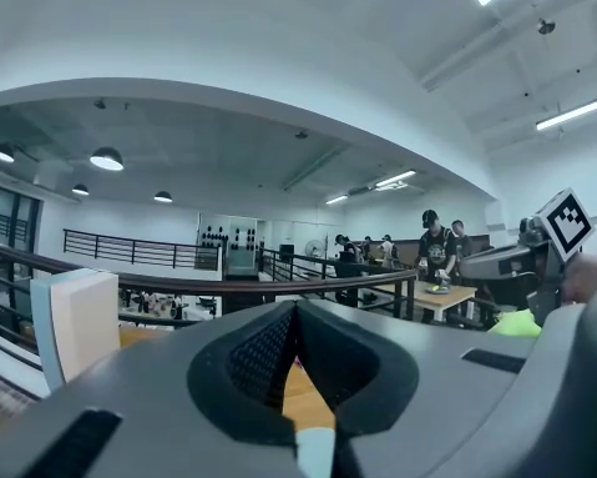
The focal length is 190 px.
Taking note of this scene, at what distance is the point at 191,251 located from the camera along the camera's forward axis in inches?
212.78

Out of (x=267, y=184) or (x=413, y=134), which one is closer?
(x=413, y=134)

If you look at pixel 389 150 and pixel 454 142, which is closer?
pixel 389 150

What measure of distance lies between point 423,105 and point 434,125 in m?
0.30

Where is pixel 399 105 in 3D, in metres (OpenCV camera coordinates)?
(1.121, -1.400, 1.589)

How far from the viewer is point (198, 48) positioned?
78.9 cm

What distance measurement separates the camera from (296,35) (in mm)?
1088

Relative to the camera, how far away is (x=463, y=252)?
7.552ft

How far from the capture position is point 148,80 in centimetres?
70.0

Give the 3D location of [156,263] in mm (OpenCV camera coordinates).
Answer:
(-4197, 872, 4842)

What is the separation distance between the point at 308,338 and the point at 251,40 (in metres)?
1.80

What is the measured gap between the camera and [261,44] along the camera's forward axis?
96.8cm

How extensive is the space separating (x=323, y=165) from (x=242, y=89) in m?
3.84

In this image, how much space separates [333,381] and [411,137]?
2.22 m

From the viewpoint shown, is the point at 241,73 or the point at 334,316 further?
the point at 241,73

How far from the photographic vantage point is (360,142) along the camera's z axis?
1.51 metres

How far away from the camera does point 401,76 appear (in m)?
1.66

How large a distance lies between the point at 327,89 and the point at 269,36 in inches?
26.58

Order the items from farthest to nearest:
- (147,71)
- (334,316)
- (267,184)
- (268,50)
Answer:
(267,184) → (268,50) → (147,71) → (334,316)

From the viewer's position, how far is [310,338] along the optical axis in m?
0.10

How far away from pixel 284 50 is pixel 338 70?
1.709 ft

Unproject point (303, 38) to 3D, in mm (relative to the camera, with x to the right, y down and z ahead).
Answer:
(65, -1777, 1119)

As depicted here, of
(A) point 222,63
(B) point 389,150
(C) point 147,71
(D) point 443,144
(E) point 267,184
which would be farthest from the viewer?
(E) point 267,184
